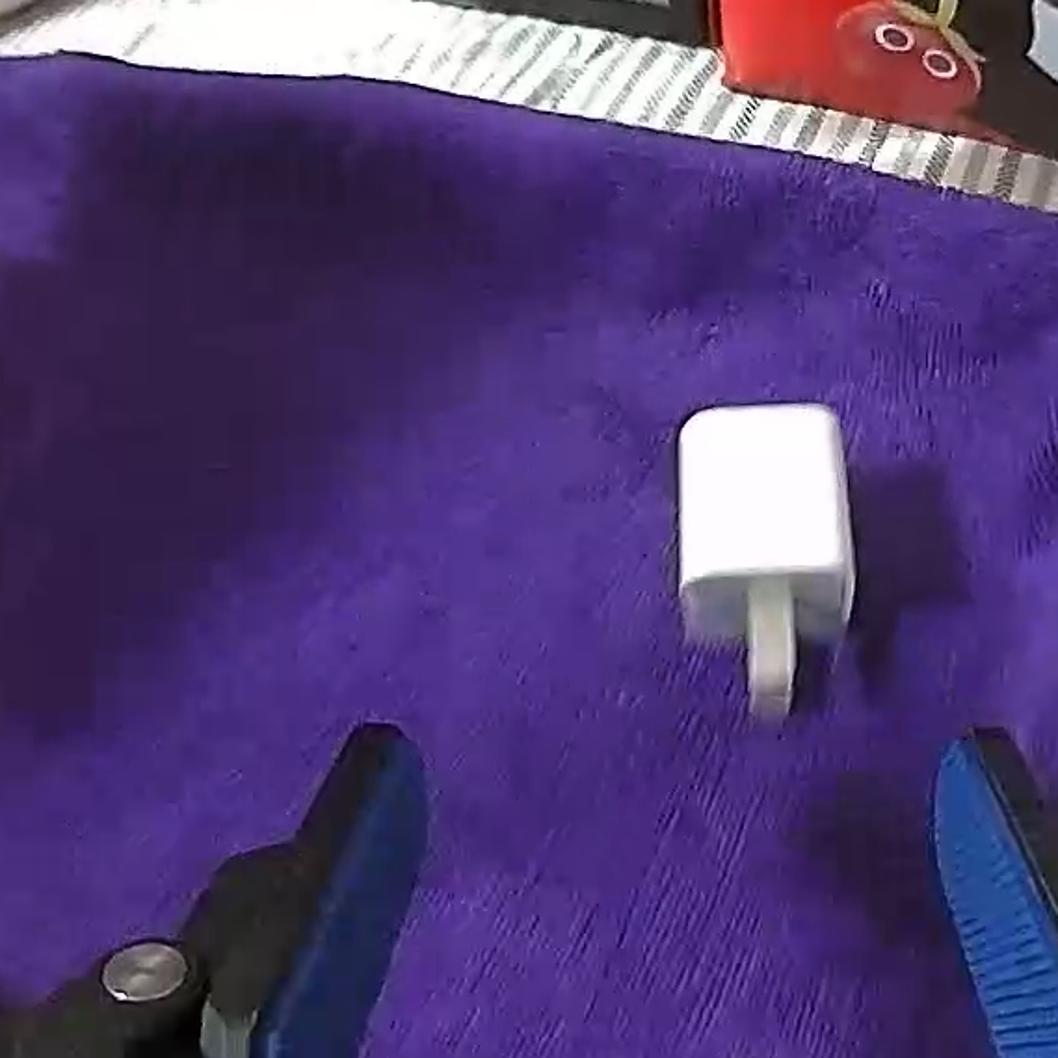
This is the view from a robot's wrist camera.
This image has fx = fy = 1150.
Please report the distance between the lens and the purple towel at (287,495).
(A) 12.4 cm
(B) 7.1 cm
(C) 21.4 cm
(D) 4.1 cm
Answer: (C)
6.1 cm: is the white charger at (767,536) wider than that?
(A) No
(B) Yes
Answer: (A)
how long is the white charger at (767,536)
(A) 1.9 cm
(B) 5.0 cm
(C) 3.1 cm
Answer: (B)
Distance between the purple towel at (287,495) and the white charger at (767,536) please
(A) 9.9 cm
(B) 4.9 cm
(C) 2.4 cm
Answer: (A)
